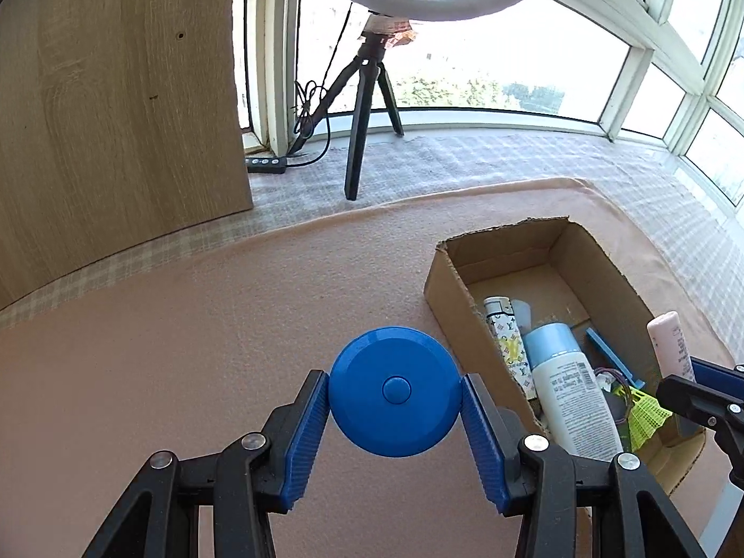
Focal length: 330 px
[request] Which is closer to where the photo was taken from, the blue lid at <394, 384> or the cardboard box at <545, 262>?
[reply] the blue lid
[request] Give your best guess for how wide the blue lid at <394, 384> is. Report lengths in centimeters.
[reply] about 4.8 centimeters
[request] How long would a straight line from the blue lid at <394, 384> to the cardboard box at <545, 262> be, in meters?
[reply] about 0.282 meters
